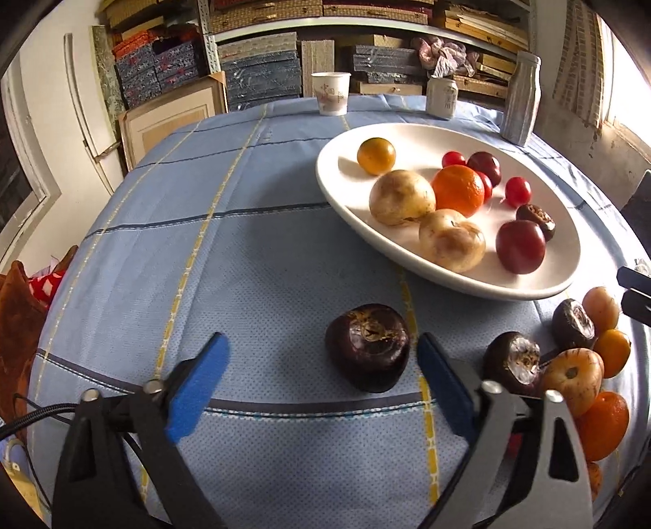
**the dark purple fruit, width**
about 1.5 inches

**What's the range from the camera to the dark purple fruit?**
about 4.0 inches

